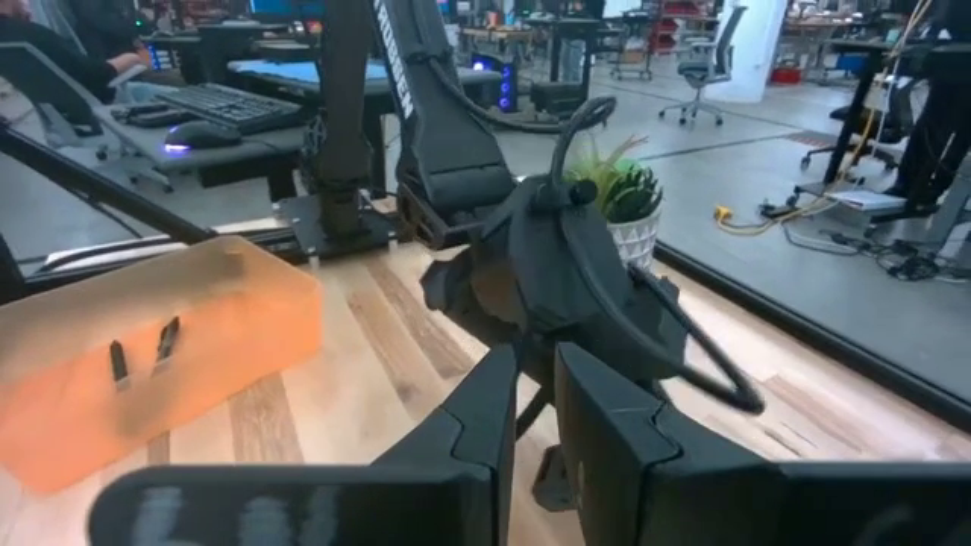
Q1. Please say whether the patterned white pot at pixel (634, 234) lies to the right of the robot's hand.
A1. Yes

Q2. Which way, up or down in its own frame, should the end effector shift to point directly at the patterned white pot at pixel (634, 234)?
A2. Move the gripper down.

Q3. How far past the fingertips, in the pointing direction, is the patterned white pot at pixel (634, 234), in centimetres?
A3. 35.9cm from the fingertips.

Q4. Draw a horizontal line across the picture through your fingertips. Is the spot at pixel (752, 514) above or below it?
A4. The spot at pixel (752, 514) appears below the fingertips in the picture.

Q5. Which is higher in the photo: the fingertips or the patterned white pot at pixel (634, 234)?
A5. In the photo, the patterned white pot at pixel (634, 234) appears higher than the fingertips.

